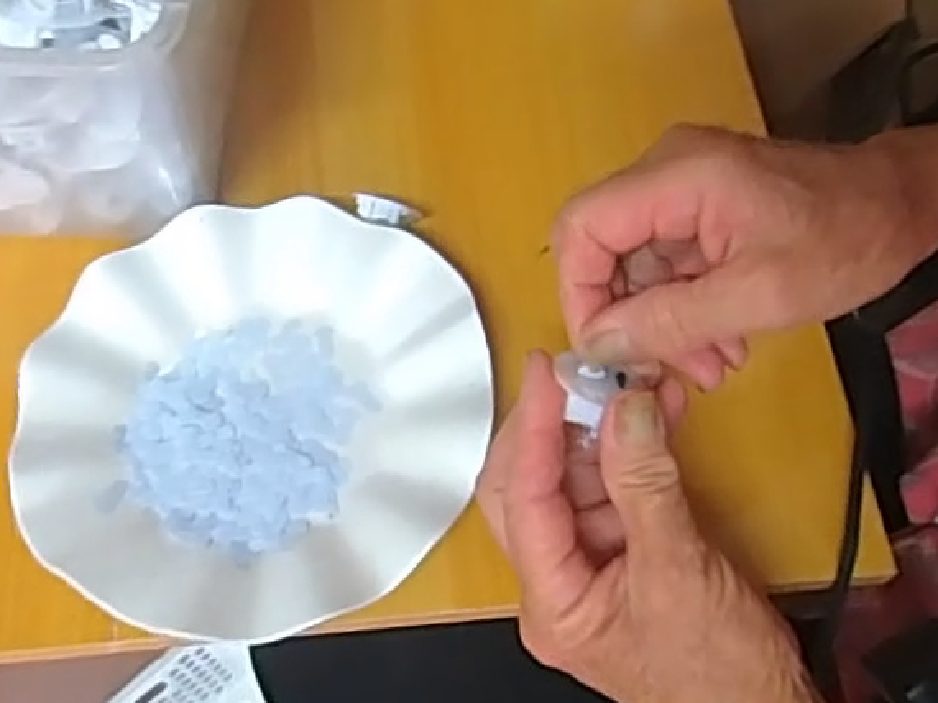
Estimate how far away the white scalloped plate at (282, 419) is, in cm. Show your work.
Edge pixels: (15, 416), (495, 416)
Actual size ≈ 19.4 cm
Size in the image = 495 - 15 = 480 px
Focal length ≈ 1050 px
Depth = focal length * actual size / size in the image = 1050 * 19.4 / 480 = 42.4 cm
